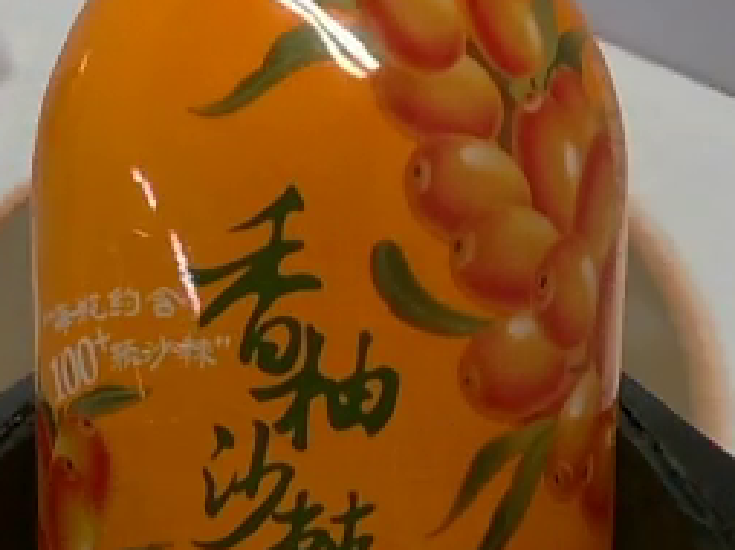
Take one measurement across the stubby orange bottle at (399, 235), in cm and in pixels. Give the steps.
Actual size ~ 5.8 cm
Endpoints: (33, 235), (626, 235)
Apparent size = 626 - 33 = 593 px
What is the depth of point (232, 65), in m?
0.099
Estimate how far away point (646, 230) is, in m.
0.316
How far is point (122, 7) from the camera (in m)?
0.107
